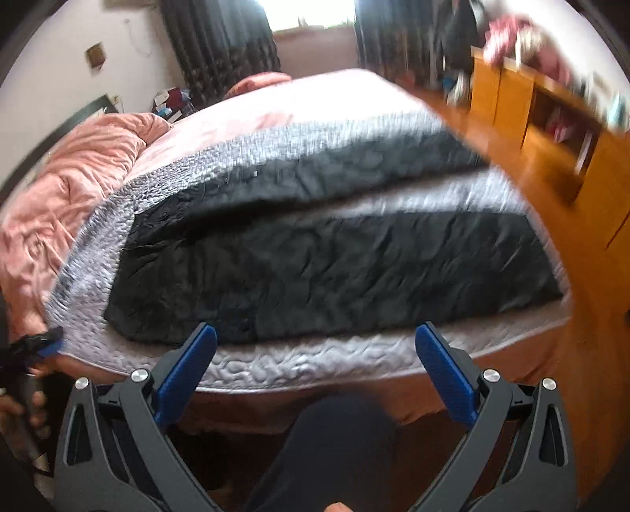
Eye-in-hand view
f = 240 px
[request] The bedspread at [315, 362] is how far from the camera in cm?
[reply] 29.6
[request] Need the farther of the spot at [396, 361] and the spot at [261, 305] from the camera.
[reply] spot at [261, 305]
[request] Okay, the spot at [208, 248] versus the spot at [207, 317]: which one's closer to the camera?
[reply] spot at [207, 317]
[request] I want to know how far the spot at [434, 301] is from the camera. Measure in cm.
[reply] 30.7
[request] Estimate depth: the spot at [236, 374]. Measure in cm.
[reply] 30.5
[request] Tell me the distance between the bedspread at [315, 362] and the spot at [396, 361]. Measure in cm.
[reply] 10.6
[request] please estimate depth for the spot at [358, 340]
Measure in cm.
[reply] 30.6
